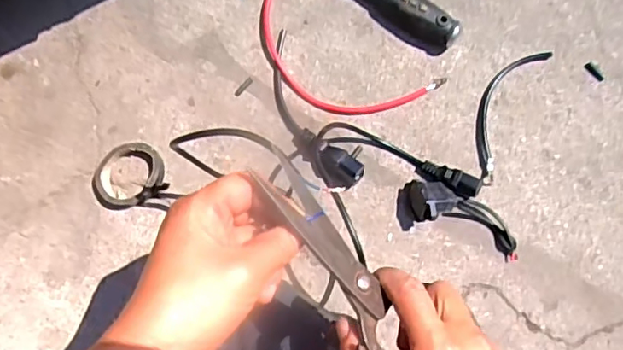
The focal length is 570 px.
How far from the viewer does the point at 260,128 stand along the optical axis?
0.54 meters

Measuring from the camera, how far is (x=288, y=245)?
32.3 centimetres

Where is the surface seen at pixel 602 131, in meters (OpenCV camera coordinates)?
(0.269, -0.040, 0.524)

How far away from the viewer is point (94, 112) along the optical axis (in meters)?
0.55

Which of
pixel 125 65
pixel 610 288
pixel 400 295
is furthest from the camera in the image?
pixel 125 65

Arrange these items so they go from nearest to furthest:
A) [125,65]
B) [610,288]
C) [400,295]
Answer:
[400,295] → [610,288] → [125,65]

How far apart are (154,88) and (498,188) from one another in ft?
1.11

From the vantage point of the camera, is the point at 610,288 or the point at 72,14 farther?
the point at 72,14

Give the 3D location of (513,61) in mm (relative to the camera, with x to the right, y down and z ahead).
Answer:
(191, -107, 538)

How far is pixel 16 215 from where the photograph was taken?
20.97 inches

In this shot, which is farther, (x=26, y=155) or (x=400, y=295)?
(x=26, y=155)

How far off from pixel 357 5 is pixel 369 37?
0.110ft

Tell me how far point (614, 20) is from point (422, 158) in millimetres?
228

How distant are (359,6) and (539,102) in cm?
19.3

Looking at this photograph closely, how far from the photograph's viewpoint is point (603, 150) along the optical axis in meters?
0.52

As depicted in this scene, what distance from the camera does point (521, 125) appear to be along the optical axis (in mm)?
529

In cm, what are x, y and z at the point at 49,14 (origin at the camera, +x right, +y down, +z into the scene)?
(-25.9, -15.8, 56.2)

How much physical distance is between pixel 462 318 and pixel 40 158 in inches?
16.39

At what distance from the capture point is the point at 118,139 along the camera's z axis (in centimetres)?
54.1

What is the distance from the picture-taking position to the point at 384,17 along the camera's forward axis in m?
0.54

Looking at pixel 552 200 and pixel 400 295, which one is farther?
pixel 552 200

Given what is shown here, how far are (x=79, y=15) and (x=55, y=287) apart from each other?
26.4cm

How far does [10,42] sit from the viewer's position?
0.56 meters
